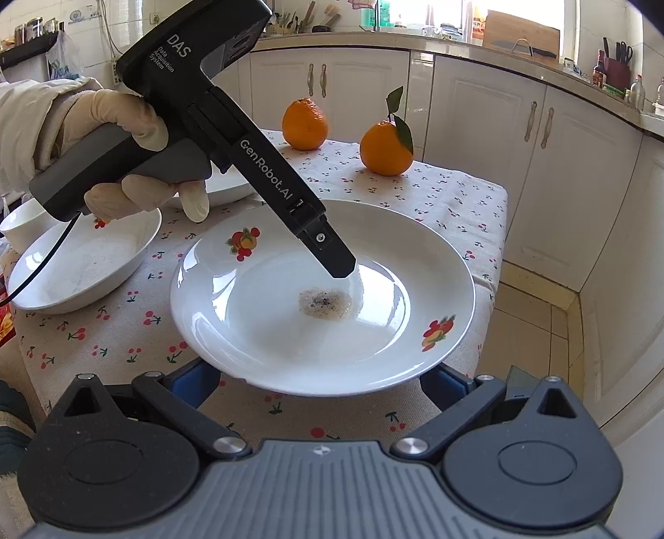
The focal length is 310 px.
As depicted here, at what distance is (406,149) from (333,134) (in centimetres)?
88.8

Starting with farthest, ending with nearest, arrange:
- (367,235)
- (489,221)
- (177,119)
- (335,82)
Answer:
(335,82), (489,221), (367,235), (177,119)

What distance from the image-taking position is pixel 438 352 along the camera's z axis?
12.1 cm

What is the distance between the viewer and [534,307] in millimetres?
970

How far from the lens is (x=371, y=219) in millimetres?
206

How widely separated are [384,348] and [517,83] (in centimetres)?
101.9

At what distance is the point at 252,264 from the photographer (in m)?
0.193

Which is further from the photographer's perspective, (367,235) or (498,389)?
(367,235)

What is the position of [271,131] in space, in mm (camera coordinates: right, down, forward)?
(-110, -335, 612)

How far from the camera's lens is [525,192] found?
859mm

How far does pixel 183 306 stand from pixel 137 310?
0.350ft

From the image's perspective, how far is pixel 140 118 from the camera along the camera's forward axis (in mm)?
122

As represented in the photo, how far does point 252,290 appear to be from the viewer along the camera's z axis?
179mm

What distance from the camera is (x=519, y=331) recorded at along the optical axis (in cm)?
89.6

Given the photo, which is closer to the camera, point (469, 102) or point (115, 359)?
point (115, 359)

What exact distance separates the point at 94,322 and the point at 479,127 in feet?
3.613

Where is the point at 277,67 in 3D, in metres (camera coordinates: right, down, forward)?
(-0.188, -0.938, 1.084)

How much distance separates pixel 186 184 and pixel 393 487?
0.187 metres

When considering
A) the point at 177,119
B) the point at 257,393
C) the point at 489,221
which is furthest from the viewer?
the point at 489,221

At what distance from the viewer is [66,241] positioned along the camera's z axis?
267 millimetres

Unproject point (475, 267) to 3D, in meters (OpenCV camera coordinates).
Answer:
(0.146, -0.016, 0.268)

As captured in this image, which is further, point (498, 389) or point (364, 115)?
point (364, 115)

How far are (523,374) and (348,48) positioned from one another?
1.261 m
